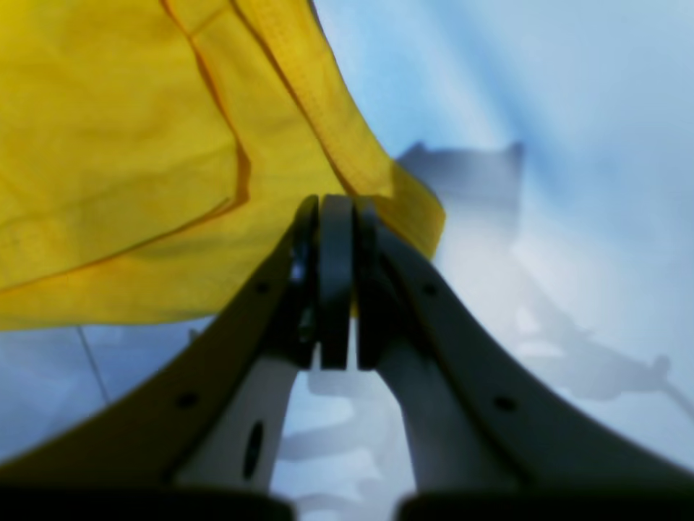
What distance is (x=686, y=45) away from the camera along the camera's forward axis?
14.1 centimetres

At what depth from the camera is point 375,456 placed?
203 mm

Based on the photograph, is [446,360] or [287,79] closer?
[446,360]

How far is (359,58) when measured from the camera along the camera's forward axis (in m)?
0.155

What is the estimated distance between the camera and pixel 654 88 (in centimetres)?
14.6

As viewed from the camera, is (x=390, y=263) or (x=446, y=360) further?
(x=390, y=263)

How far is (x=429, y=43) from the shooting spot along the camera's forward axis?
15.0 centimetres

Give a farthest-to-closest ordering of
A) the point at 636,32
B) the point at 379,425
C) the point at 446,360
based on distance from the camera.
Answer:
the point at 379,425 → the point at 636,32 → the point at 446,360

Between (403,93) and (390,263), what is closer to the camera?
(390,263)

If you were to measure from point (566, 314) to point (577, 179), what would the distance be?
0.060 m

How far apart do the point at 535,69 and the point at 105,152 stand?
0.180 m

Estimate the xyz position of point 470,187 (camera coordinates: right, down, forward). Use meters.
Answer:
(0.052, -0.031, 0.167)

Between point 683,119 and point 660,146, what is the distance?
11mm

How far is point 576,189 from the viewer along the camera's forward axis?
0.529 feet

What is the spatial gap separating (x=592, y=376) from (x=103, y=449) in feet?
0.670

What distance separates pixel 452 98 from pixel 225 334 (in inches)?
5.12

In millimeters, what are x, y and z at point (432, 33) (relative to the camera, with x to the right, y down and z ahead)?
(32, -85, 149)

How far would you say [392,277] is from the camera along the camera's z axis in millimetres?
89

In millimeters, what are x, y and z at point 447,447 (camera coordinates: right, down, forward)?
(17, 31, 66)

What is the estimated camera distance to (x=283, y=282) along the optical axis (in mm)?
86

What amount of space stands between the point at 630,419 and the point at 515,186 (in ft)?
0.429

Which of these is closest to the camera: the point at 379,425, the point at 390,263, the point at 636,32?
the point at 390,263

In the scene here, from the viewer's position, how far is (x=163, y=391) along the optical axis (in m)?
0.059
